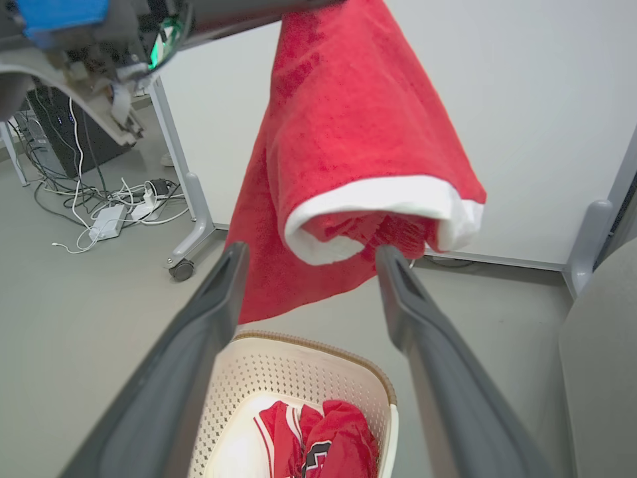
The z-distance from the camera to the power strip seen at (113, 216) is 1204 millimetres.
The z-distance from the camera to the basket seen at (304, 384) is 543 millimetres.
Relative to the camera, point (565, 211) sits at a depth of 635 millimetres.
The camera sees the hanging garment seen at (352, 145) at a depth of 105 millimetres.
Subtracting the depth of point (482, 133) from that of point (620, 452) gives -319 millimetres.
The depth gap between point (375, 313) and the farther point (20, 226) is 530 millimetres.
